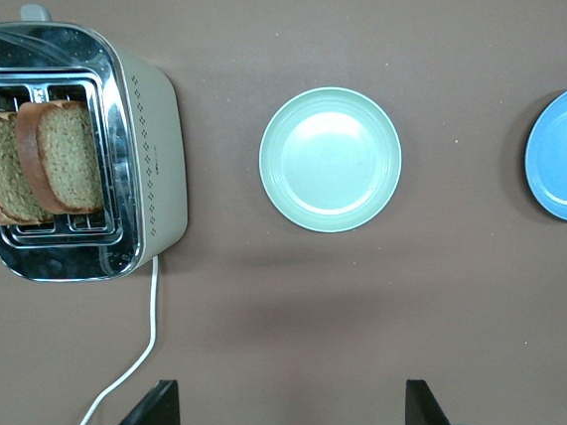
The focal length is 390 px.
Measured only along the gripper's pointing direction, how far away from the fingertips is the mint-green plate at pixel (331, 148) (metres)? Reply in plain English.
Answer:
The along-axis distance from the fingertips to the mint-green plate at pixel (331, 148) works out to 0.40 metres.
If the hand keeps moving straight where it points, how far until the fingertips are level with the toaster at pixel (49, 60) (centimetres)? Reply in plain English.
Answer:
Ignoring sideways offset, the toaster at pixel (49, 60) is ahead of the fingertips along the approach axis by 21 centimetres.
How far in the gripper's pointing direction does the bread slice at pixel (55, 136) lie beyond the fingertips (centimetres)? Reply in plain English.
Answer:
Along the tool axis, the bread slice at pixel (55, 136) sits beyond the tool tip by 19 centimetres.
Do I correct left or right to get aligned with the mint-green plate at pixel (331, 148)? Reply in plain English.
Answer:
Horizontally, the mint-green plate at pixel (331, 148) is offset from the gripper to the right.
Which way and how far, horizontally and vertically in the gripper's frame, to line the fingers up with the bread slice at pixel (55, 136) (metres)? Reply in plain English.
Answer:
The sideways and vertical offset from the gripper's axis to the bread slice at pixel (55, 136) is 0.23 metres to the left and 0.14 metres up.
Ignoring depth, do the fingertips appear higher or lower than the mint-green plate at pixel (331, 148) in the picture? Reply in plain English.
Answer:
In the picture, the fingertips appear lower than the mint-green plate at pixel (331, 148).
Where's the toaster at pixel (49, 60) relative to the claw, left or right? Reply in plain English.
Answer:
In the photo, the toaster at pixel (49, 60) is found to the left of the gripper.
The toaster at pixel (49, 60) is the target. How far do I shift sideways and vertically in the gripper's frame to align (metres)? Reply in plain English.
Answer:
Aligning the claw with the toaster at pixel (49, 60) in the end effector's frame takes 0.24 metres to the left and 0.21 metres up.
